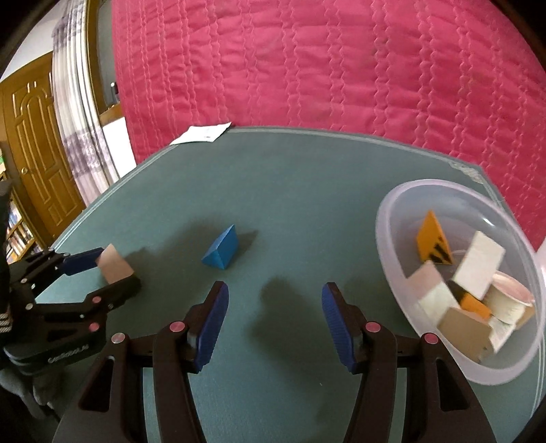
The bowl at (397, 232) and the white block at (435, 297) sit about 7.9 cm from each other.
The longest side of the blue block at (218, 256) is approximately 3.6 cm.
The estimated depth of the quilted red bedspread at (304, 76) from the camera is 36.5 cm.
